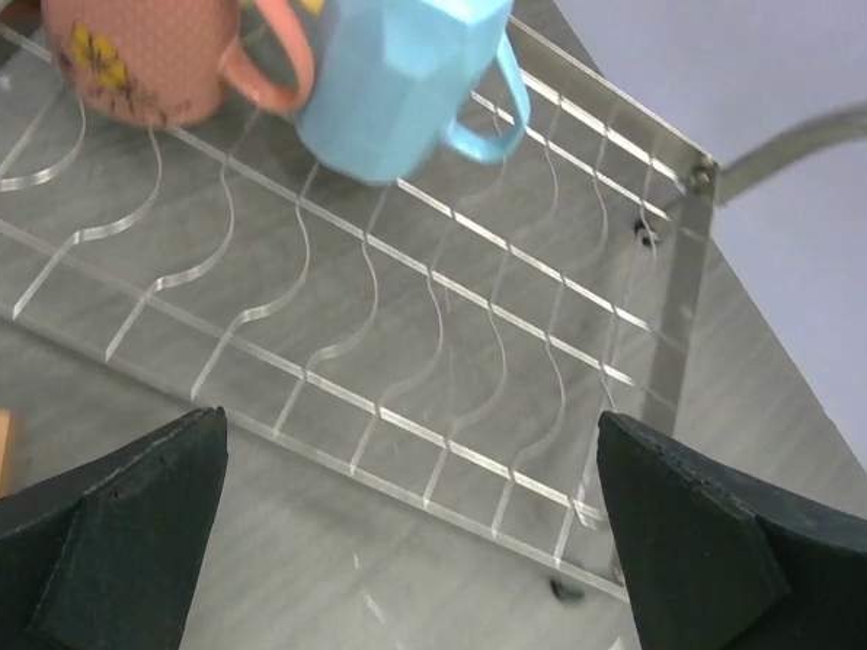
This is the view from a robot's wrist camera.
Question: Seen from the wrist camera, if a straight sideways move brings the gripper against the pink cup, which side of the pink cup, right or left, gets touched?
A. left
B. right
Answer: B. right

Question: Gust hitting the pink cup on its centre-facing side: would it move right or left in the photo?
A. left
B. right
Answer: A. left

